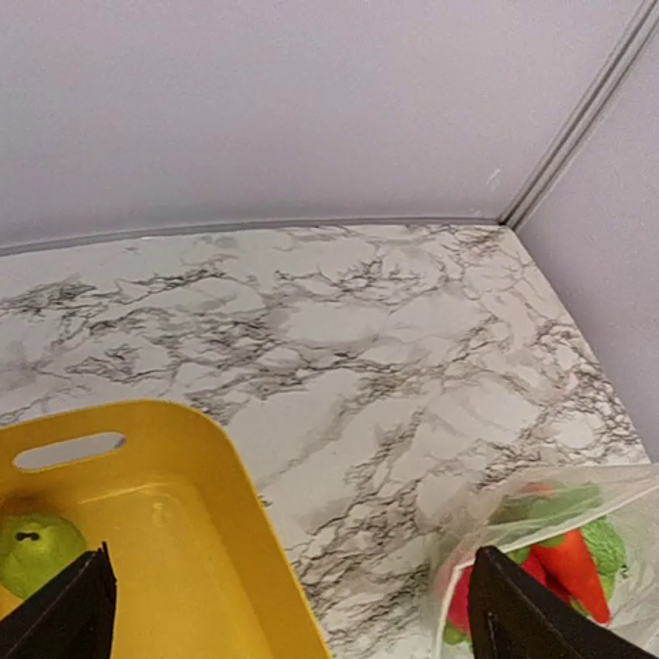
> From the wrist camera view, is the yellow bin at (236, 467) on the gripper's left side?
yes
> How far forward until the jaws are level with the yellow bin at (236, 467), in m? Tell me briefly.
0.156 m from the fingertips.
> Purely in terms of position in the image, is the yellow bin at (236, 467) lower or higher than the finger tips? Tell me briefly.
In the image, the yellow bin at (236, 467) appears higher than the finger tips.
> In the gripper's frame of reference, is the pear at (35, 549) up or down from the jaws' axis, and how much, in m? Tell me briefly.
It's 0.127 m down in the gripper's frame.
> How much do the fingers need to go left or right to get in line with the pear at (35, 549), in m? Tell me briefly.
Maybe 0.154 m left.
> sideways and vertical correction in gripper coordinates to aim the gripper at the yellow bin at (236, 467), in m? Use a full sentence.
It's 0.032 m left and 0.100 m down in the gripper's frame.
